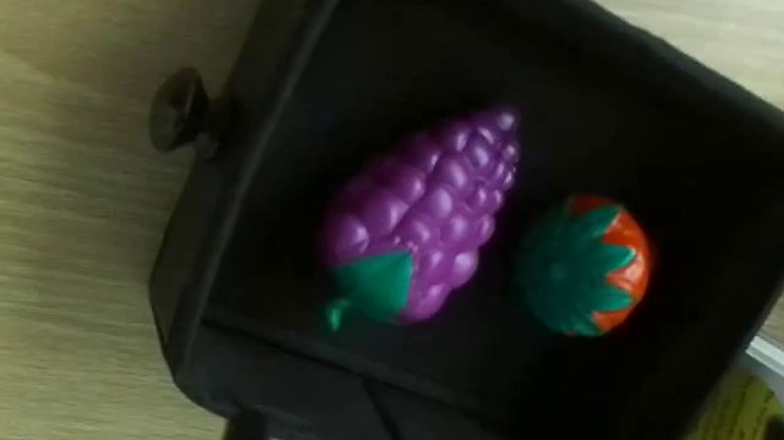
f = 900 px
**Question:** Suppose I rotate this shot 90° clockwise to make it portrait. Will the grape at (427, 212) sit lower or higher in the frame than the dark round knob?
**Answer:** lower

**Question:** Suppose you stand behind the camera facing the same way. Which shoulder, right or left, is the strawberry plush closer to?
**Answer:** right

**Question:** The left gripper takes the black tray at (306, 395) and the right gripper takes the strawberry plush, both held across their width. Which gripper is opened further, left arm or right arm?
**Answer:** left arm

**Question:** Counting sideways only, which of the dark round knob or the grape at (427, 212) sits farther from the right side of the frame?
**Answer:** the dark round knob

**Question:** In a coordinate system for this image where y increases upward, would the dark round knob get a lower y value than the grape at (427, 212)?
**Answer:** no

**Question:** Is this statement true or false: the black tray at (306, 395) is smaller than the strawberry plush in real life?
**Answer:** false

